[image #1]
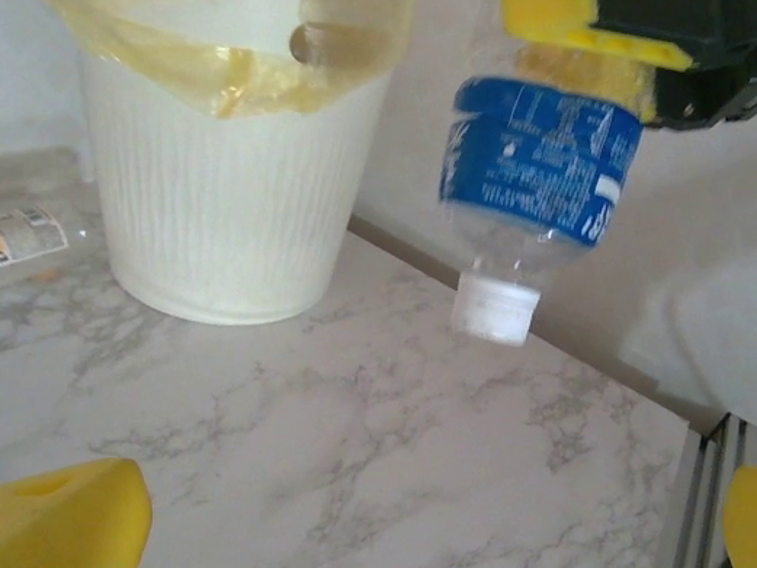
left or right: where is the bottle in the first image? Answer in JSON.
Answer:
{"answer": "right"}
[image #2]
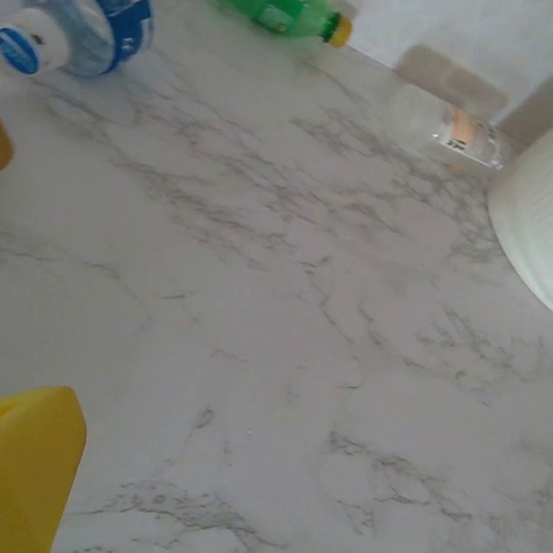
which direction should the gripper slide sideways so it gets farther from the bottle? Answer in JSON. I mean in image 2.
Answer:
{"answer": "right"}
